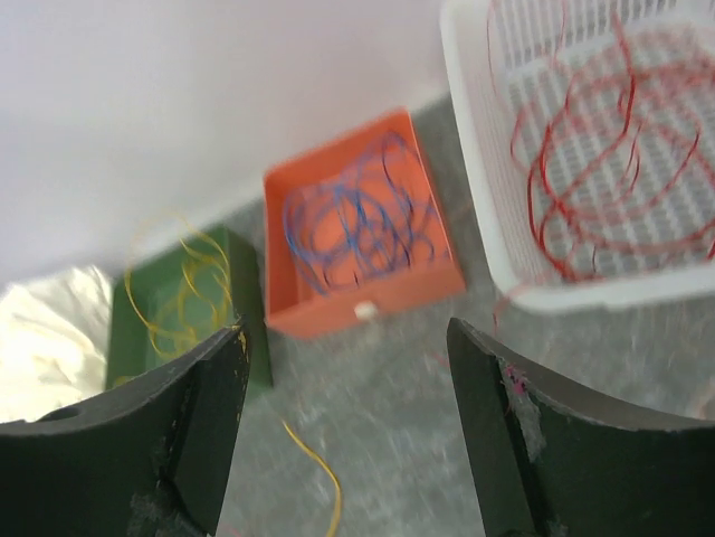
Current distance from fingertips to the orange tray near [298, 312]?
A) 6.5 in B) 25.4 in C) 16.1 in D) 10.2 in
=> D
